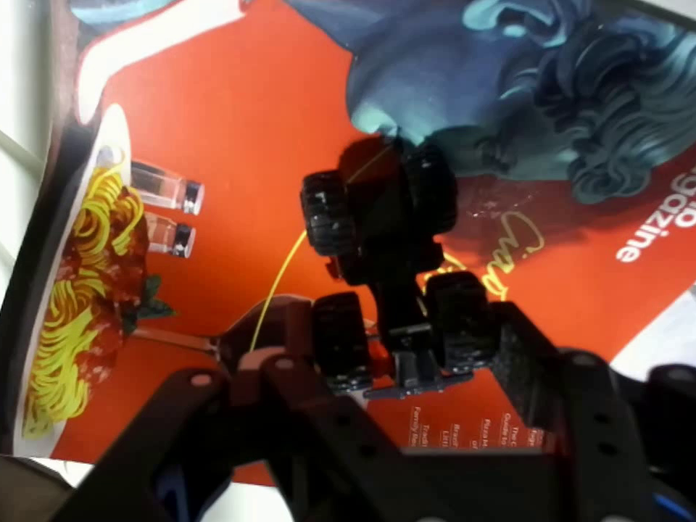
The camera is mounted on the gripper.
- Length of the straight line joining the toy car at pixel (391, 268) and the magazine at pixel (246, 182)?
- 0.08 m
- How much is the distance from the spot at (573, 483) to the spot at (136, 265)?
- 0.18 m
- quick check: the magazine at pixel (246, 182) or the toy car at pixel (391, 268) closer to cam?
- the toy car
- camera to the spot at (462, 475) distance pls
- 0.09 m
